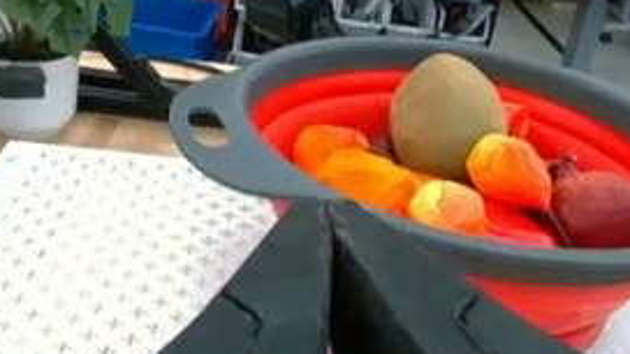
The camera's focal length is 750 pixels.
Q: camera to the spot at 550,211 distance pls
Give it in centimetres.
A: roughly 30.1 cm
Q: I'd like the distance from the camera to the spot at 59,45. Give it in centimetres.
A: roughly 60.3 cm
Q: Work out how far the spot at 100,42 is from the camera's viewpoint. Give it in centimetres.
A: roughly 70.7 cm
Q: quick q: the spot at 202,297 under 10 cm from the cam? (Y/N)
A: N
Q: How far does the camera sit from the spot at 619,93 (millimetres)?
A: roughly 369 mm
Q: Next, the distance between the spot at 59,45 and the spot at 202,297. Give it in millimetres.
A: roughly 364 mm
